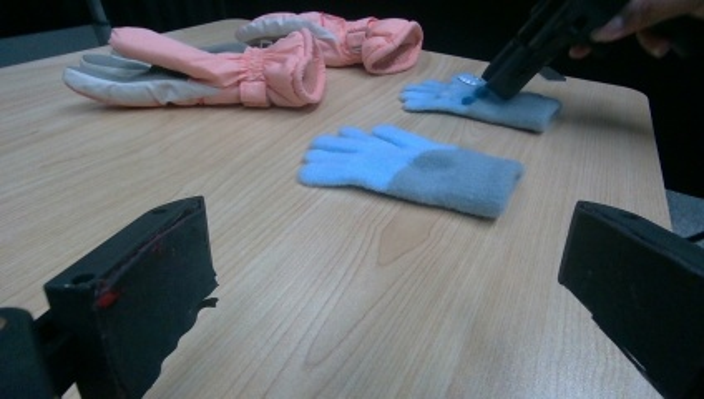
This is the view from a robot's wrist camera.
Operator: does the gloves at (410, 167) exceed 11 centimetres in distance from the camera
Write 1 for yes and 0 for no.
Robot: 1
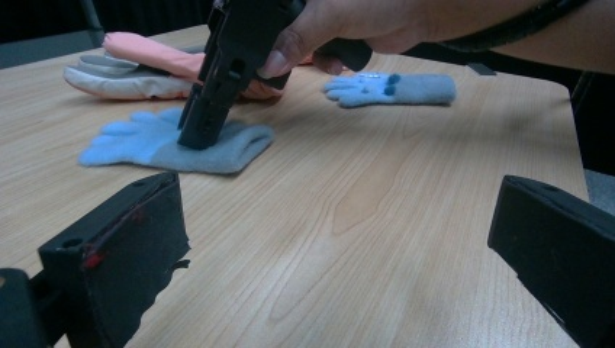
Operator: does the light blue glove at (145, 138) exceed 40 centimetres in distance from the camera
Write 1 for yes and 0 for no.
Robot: 0
